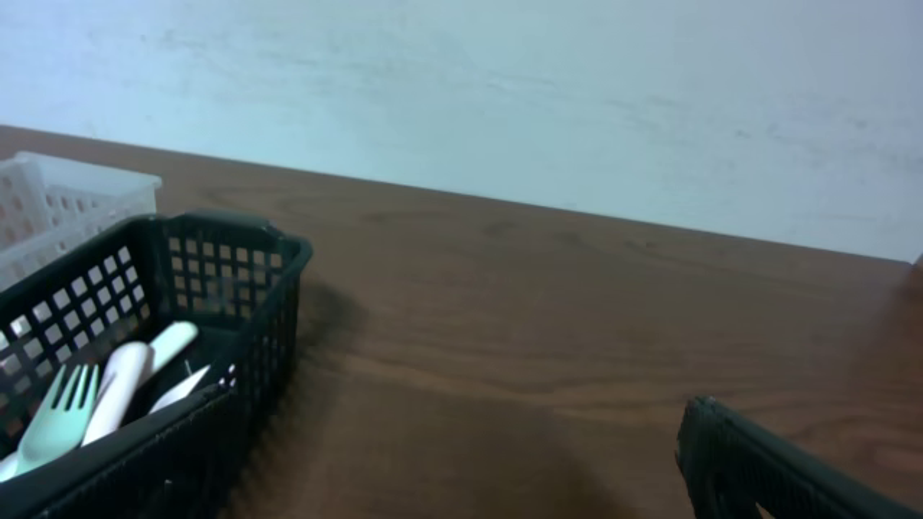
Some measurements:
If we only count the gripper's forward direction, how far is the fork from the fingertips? About 10.7 centimetres.
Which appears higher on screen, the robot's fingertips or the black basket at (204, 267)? The black basket at (204, 267).
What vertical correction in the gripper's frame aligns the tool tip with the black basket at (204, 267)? Down: 7.0 centimetres.
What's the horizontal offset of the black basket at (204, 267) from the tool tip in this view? Left: 17.8 centimetres.
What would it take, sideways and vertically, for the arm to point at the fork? Left: 21.1 centimetres / down: 11.4 centimetres.
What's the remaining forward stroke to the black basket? About 22.0 centimetres.
